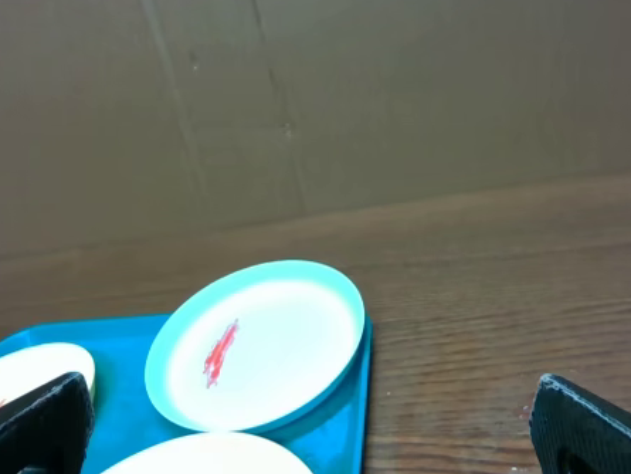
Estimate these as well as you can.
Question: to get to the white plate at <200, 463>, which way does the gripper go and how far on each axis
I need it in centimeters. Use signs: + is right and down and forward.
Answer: -7.0, +18.7, +13.2

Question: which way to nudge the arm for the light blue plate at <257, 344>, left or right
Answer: left

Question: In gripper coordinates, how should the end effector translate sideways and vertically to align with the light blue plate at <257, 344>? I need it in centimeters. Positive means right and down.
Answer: -4.6, +18.3

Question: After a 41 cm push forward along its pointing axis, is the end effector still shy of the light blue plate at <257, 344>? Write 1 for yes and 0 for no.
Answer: 0

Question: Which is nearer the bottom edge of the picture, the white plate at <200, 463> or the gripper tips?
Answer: the white plate at <200, 463>

